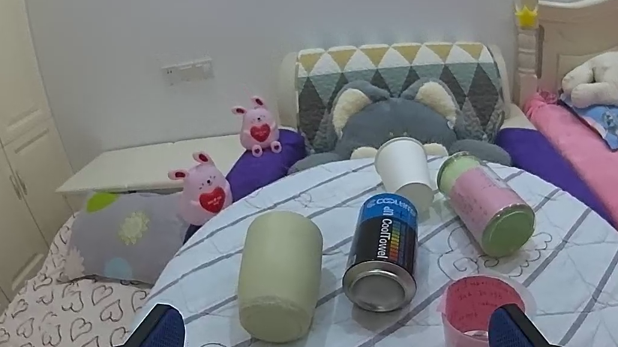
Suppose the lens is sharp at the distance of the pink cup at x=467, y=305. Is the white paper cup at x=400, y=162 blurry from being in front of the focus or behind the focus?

Behind the focus.

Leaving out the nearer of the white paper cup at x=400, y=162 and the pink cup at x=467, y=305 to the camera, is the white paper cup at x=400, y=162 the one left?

Yes.

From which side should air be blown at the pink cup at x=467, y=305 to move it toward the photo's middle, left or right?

Right.

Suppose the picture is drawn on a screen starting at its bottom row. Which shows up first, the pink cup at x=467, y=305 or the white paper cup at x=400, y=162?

The pink cup.

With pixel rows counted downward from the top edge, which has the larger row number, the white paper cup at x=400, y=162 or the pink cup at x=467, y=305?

The pink cup.

